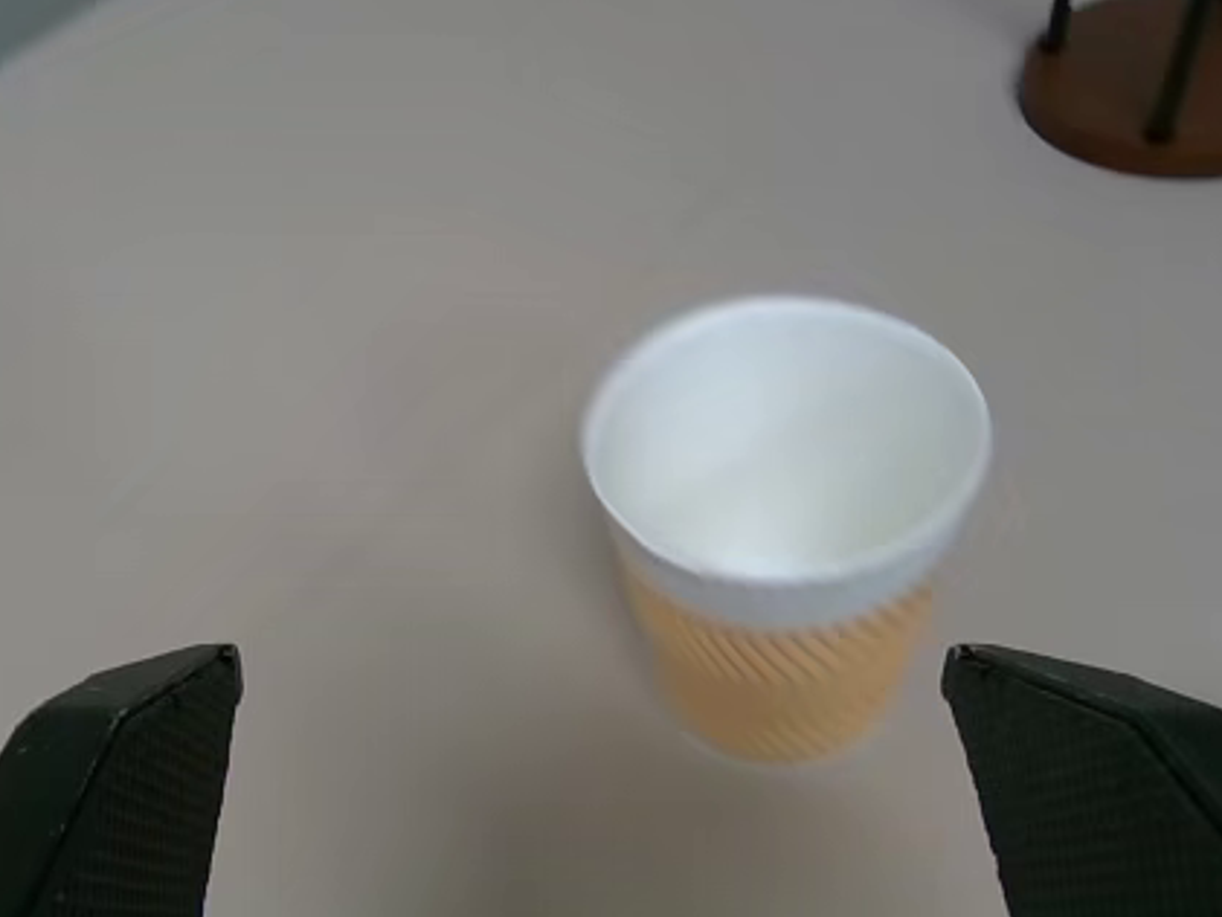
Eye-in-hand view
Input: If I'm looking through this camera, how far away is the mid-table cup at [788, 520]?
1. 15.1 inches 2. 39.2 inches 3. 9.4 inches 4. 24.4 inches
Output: 3
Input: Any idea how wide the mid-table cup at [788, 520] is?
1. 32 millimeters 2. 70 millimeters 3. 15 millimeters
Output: 2
